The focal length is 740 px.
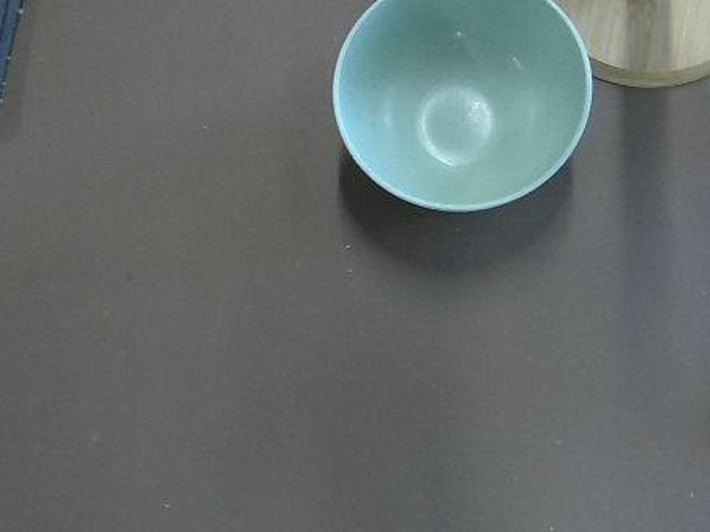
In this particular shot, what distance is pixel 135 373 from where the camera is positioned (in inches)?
17.30

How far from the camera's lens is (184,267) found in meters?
0.446

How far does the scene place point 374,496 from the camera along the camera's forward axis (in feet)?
1.338

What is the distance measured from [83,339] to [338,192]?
0.564ft

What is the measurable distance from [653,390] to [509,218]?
0.122m

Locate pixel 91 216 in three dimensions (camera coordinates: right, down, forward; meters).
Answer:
(-0.159, -0.031, 0.460)

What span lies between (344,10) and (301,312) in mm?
190

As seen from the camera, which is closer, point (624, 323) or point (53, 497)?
point (624, 323)

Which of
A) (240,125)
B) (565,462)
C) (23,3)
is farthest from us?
(23,3)

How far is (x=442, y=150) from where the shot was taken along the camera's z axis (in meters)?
0.422

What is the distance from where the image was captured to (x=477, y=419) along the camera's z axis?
40.6 cm

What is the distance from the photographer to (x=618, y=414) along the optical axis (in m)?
0.394

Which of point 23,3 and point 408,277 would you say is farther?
point 23,3

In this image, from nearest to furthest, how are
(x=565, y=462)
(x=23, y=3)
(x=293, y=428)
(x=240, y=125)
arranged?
(x=565, y=462)
(x=293, y=428)
(x=240, y=125)
(x=23, y=3)

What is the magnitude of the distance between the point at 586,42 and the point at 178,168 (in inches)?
10.06

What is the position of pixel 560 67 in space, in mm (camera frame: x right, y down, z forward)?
(110, -107, 386)

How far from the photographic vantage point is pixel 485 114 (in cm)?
42.1

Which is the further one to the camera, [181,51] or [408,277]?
[181,51]

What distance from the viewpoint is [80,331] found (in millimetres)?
449

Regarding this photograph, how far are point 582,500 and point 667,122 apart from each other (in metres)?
0.218

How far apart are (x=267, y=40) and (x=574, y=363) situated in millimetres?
269

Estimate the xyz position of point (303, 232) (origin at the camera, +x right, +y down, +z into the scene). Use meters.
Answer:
(-0.030, -0.020, 0.438)

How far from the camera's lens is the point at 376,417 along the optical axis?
0.414 metres
